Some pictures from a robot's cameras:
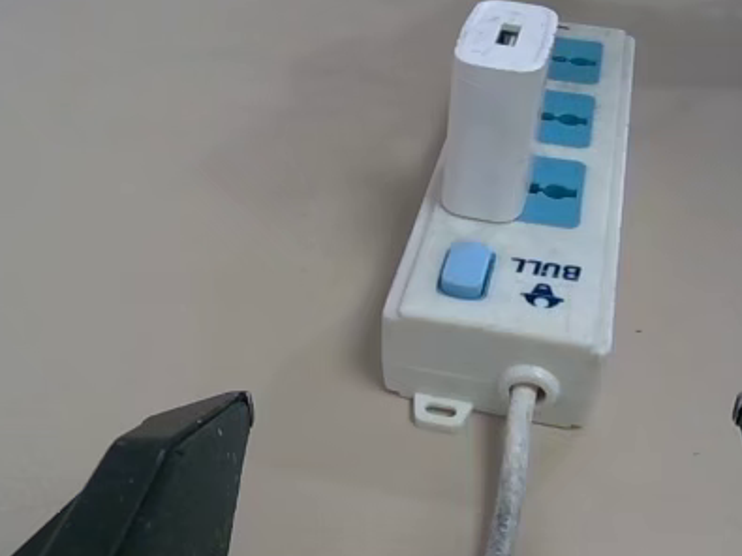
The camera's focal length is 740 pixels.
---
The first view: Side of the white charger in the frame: right.
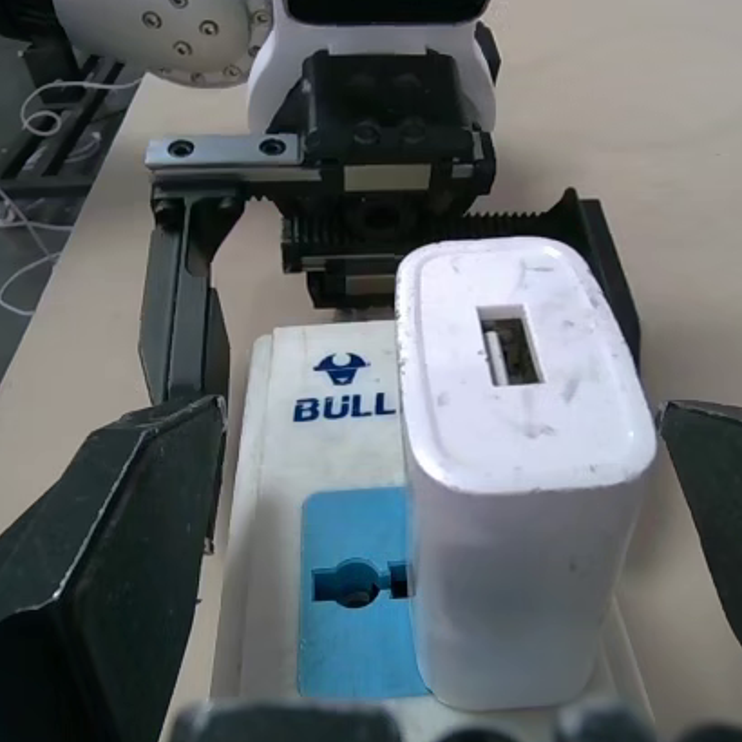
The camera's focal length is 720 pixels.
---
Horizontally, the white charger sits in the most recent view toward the right.
